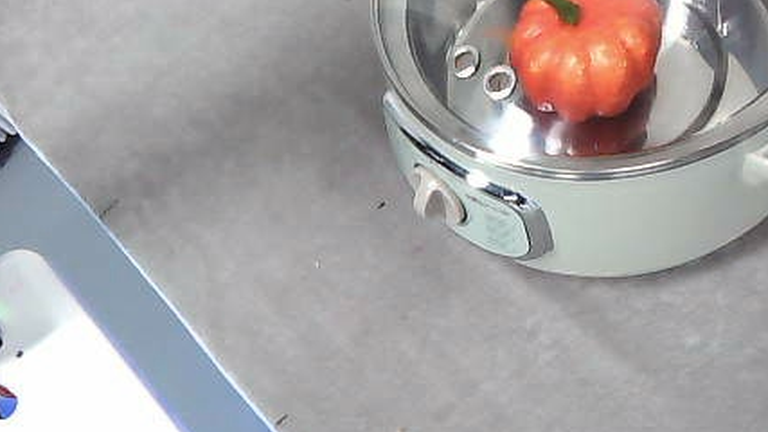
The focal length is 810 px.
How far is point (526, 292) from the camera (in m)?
0.498
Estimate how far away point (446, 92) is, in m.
0.485
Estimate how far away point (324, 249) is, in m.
0.546
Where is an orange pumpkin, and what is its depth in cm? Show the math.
Position in the image: (587, 36)
Endpoints: (509, 48), (659, 48)
Apparent size = 659 - 509 = 150 px
Physical size ≈ 8.0 cm
Depth = focal length × physical size / apparent size = 810 × 8.0 / 150 = 43.2 cm
